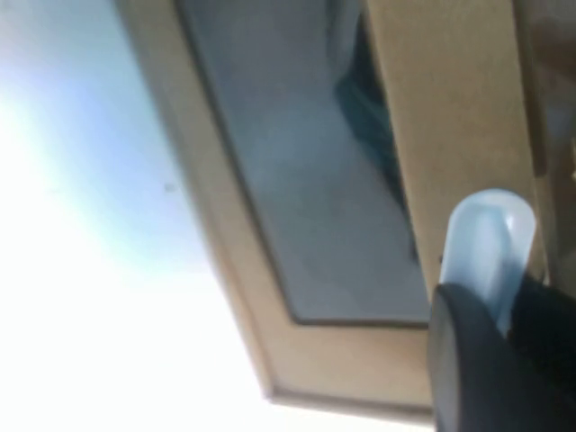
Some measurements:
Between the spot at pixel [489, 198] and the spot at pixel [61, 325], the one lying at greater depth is the spot at pixel [61, 325].
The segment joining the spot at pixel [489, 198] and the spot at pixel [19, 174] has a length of 155 millimeters.
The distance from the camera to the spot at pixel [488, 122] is 97 millimeters.
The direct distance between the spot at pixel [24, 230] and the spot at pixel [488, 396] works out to 162 millimeters.
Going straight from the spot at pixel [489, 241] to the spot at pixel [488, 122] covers 21 millimeters.
